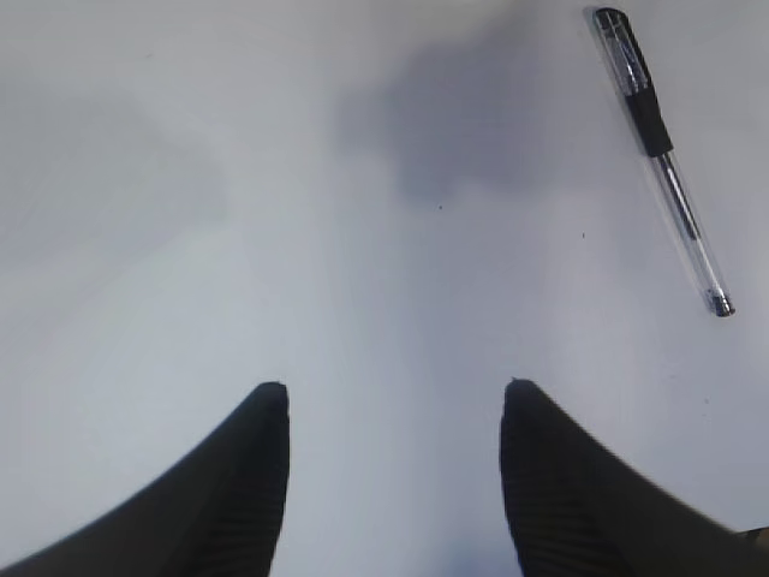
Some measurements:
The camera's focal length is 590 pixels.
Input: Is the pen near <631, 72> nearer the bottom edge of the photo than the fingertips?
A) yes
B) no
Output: B
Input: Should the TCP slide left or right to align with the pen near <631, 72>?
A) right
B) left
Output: A
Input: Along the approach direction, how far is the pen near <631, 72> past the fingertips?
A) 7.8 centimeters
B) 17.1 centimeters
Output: B
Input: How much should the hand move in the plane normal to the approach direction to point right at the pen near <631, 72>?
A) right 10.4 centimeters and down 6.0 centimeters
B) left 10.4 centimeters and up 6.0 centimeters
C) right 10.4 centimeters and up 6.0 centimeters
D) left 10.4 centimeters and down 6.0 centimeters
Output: C
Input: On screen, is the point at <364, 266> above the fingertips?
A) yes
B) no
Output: A
